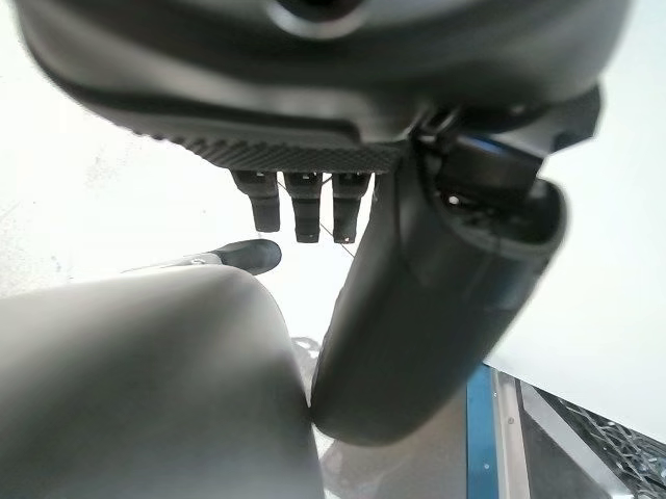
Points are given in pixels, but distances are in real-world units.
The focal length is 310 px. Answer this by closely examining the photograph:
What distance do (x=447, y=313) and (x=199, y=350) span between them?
0.063 m

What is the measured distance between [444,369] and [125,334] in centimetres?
7.5

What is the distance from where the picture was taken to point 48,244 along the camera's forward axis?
67.7 cm

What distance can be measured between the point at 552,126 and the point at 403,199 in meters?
0.027

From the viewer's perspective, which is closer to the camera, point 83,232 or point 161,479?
point 161,479

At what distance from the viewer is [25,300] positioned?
0.277ft

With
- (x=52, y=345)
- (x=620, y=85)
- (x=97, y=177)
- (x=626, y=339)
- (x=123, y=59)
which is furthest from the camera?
(x=97, y=177)

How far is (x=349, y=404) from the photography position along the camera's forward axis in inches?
3.41

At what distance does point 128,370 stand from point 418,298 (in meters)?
0.064

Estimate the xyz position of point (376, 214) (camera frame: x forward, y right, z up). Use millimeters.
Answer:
(68, 7, 11)

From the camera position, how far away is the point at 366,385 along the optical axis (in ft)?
0.263

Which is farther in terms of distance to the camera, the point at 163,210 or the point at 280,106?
the point at 163,210

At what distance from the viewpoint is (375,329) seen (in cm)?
7.1

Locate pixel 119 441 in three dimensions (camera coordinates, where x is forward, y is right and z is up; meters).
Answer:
(0.060, -0.042, -0.033)

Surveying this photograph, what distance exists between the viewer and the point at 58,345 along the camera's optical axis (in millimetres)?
68

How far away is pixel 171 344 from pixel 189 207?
71.1cm

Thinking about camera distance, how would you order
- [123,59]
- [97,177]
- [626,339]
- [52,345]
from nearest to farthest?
[123,59], [52,345], [626,339], [97,177]

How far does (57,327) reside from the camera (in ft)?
0.240

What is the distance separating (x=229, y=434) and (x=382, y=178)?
6.9 cm

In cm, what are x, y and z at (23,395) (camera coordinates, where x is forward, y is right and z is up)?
(5.6, -5.7, -2.3)

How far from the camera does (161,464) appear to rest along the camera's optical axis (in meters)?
0.063

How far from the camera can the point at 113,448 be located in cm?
5.9
